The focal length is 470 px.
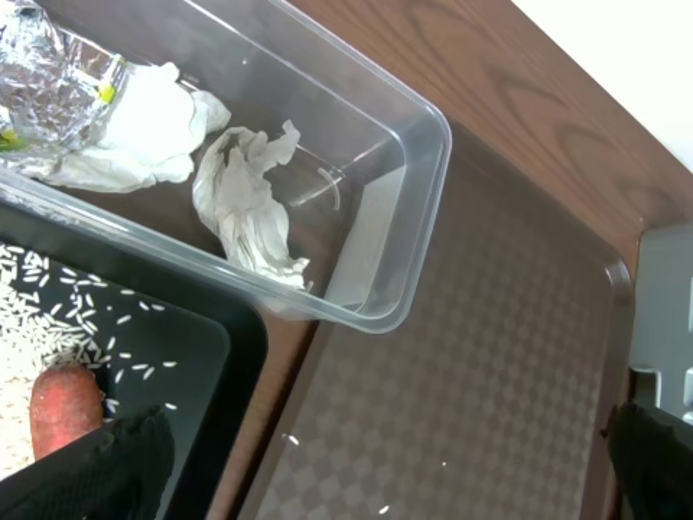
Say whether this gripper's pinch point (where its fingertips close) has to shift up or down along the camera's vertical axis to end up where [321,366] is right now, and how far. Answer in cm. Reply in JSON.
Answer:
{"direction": "down", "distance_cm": 3.4}

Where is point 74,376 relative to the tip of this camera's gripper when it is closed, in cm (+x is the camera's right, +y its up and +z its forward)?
(-13.1, -1.9, 12.9)

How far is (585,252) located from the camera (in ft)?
1.449

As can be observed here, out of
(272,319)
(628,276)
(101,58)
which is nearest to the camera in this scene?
(101,58)

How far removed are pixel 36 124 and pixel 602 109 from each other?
1.717ft

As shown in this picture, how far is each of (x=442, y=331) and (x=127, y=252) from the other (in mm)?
220

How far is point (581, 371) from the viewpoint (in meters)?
0.409

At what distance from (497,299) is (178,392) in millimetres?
249

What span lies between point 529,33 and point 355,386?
396 mm

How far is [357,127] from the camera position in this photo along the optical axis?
0.931 feet

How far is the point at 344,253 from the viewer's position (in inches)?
12.09

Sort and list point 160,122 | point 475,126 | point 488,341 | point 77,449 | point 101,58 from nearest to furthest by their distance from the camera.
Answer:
point 77,449
point 101,58
point 160,122
point 488,341
point 475,126

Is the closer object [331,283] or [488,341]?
[331,283]

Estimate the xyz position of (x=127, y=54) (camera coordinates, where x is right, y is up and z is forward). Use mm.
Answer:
(-125, 118, 279)

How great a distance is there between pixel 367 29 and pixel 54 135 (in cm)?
24.4

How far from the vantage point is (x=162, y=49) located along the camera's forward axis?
0.274 m

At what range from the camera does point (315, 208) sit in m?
0.321

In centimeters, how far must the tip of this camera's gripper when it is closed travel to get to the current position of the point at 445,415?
26.3

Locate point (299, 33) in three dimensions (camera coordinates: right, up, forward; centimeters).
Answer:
(-2.3, 11.2, 23.5)

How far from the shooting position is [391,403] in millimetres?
320

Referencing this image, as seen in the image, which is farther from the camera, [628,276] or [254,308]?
[628,276]

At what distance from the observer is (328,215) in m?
0.324

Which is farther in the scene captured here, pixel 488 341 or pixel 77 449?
pixel 488 341

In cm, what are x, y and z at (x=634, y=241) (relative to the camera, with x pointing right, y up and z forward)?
(31.7, 2.0, 48.8)

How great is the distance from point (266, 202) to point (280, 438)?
14.0 cm

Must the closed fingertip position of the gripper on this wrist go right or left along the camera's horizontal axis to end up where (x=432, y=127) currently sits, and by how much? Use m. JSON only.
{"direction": "right", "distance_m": 0.041}

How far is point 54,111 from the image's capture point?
23.0cm
